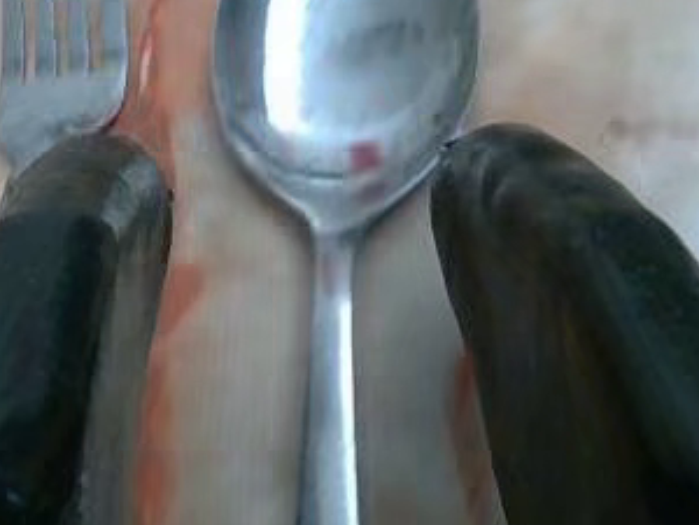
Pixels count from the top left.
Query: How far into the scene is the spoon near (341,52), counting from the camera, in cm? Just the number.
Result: 13.3
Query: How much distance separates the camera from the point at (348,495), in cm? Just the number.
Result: 10.4
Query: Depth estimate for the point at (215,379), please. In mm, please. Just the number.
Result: 115
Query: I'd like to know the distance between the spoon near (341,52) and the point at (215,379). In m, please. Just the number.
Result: 0.050
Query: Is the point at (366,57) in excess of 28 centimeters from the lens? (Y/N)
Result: N
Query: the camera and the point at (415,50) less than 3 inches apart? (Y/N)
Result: N
